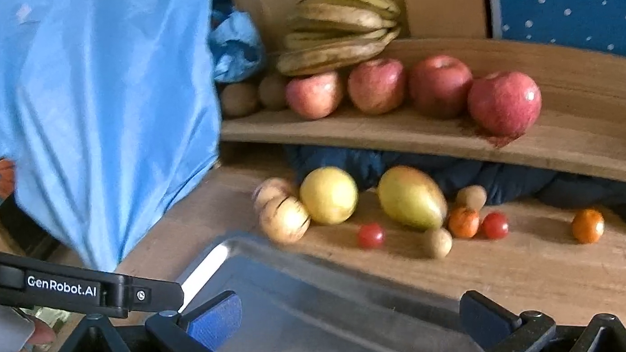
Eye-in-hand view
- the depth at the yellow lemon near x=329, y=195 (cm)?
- From where the picture was taken, the yellow lemon near x=329, y=195 is about 31.8 cm away.
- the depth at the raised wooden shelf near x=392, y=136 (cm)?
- From where the picture was taken, the raised wooden shelf near x=392, y=136 is about 32.7 cm away.
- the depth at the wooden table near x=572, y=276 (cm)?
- From where the picture was taken, the wooden table near x=572, y=276 is about 23.6 cm away.
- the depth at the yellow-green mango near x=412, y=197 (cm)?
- From where the picture was taken, the yellow-green mango near x=412, y=197 is about 29.4 cm away.
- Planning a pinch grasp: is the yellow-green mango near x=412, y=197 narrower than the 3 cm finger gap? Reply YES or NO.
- NO
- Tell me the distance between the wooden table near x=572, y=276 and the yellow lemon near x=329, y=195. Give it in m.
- The segment joining the wooden table near x=572, y=276 and the yellow lemon near x=329, y=195 has a length of 0.232 m.
